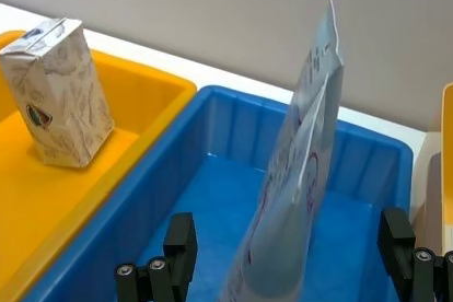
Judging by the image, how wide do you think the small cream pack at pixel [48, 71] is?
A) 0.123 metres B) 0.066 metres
B)
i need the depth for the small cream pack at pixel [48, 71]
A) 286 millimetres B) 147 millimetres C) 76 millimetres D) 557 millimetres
A)
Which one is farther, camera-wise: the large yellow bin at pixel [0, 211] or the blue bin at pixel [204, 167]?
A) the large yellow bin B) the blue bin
B)
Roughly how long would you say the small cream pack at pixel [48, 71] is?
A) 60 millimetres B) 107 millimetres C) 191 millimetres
B)
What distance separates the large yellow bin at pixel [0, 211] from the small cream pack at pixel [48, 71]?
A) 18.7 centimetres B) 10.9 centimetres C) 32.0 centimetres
B)
